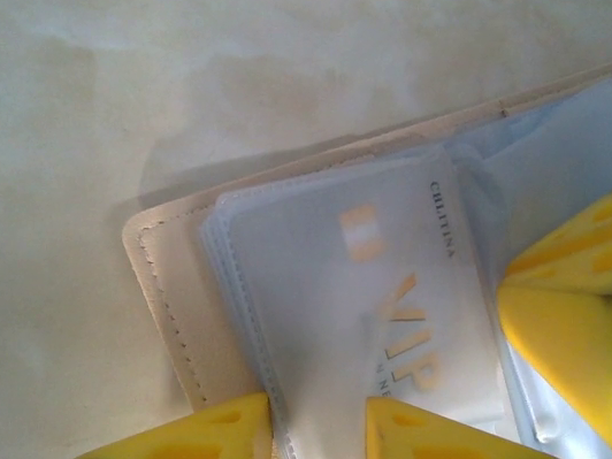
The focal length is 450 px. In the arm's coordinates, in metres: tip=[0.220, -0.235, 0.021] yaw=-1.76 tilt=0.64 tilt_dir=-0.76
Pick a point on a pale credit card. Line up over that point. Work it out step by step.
Pale credit card: at (407, 284)
Spot straight below the gripper: (316, 417)
Error right in the image ≈ 0.020 m
Error up in the image ≈ 0.028 m
Image right, in the arm's axes = (cos(yaw), sin(yaw)) = (cos(-1.76), sin(-1.76)) = (-0.188, -0.982)
Image up, in the arm's axes = (-sin(yaw), cos(yaw)) = (0.982, -0.188)
Move = error right × image right + error up × image up = 0.020 × (-0.188, -0.982) + 0.028 × (0.982, -0.188) = (0.024, -0.025) m
New position = tip + move = (0.220, -0.235) + (0.024, -0.025) = (0.244, -0.260) m
Distance to move = √(0.024² + (-0.025)²) = 0.035 m
Already lined up (within 0.02 m)? 0.035 ≥ 0.02, so no
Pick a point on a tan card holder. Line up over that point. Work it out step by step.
Tan card holder: at (169, 282)
Spot straight below the gripper: (316, 417)
Error right in the image ≈ -0.030 m
Error up in the image ≈ 0.028 m
Image right, in the arm's axes = (cos(yaw), sin(yaw)) = (cos(-1.76), sin(-1.76)) = (-0.188, -0.982)
Image up, in the arm's axes = (-sin(yaw), cos(yaw)) = (0.982, -0.188)
Move = error right × image right + error up × image up = -0.030 × (-0.188, -0.982) + 0.028 × (0.982, -0.188) = (0.033, 0.024) m
New position = tip + move = (0.220, -0.235) + (0.033, 0.024) = (0.253, -0.211) m
Distance to move = √(0.033² + 0.024²) = 0.041 m
Already lined up (within 0.02 m)? 0.041 ≥ 0.02, so no
